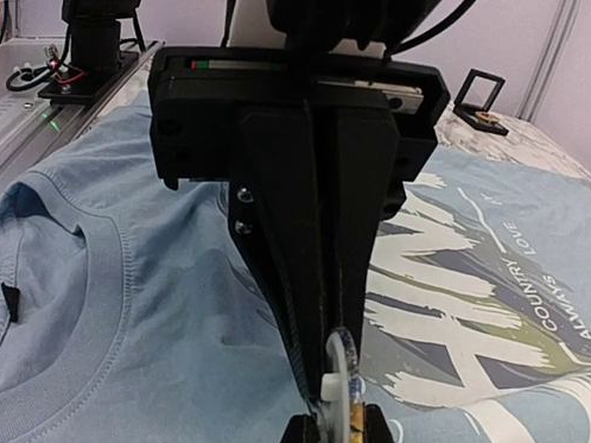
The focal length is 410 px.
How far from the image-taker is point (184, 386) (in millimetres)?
156

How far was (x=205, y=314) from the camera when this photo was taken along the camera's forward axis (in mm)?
188

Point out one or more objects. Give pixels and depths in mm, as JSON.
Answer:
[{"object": "brooch", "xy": [341, 418], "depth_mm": 80}]

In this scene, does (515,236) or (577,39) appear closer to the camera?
(515,236)

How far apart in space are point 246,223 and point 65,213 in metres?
0.147

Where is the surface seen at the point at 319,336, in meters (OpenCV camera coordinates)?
(0.006, 0.029, 0.100)

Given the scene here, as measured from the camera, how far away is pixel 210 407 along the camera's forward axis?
0.493ft

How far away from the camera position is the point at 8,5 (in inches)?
20.68

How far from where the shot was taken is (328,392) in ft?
0.284

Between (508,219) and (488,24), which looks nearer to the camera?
(508,219)

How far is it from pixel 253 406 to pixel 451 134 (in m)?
0.458

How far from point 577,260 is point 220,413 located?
0.324 metres

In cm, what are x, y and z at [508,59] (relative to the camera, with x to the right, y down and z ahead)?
(42.3, -32.6, 69.8)

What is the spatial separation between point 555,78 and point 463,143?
0.415 meters

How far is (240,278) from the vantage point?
20.9cm

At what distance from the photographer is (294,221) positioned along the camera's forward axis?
10.4cm

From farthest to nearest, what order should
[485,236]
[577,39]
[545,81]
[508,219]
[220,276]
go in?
[545,81]
[577,39]
[508,219]
[485,236]
[220,276]

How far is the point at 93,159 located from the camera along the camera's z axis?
0.260 meters
